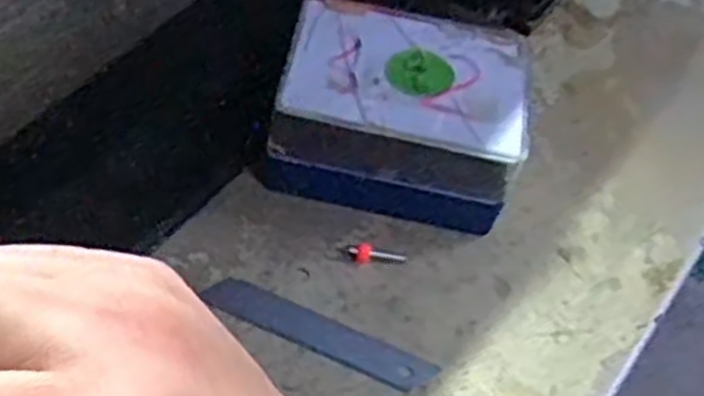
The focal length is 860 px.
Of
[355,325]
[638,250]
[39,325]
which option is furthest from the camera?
[638,250]

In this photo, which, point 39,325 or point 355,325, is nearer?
point 39,325

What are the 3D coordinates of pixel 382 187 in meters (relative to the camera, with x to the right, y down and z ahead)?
(0.013, -0.004, 0.390)

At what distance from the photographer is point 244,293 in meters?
0.36

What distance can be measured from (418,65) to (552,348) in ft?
0.44

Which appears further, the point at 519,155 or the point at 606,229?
the point at 606,229

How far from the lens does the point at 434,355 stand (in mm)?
361

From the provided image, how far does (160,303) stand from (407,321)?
0.23 m

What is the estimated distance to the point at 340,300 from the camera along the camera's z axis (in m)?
0.37

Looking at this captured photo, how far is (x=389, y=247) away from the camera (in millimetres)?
395

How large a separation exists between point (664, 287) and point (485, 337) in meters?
0.09

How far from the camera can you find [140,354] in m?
0.14

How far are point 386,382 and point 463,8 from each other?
0.20m

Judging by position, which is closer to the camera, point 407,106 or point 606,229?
point 407,106

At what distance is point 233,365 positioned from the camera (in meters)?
0.17

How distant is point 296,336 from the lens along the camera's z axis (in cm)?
35.6

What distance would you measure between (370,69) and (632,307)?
0.509 feet

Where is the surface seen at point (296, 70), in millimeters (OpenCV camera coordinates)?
(-25, -55, 379)

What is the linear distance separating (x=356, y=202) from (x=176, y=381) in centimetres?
26.5

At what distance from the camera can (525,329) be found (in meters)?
0.38

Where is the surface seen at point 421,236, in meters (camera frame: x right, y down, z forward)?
(0.030, 0.018, 0.399)

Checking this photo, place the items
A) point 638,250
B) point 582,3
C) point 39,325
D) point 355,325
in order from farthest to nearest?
point 582,3
point 638,250
point 355,325
point 39,325

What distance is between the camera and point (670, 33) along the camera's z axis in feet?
1.75
